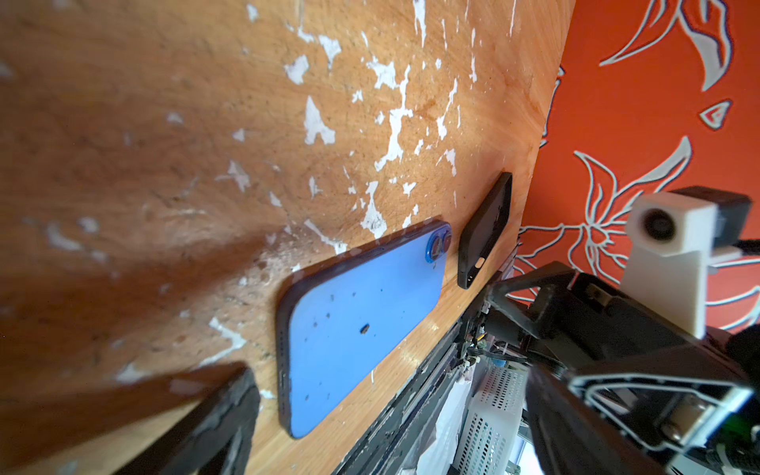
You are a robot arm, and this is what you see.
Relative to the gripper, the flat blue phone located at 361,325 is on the left.
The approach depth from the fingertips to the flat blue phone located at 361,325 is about 39 millimeters.
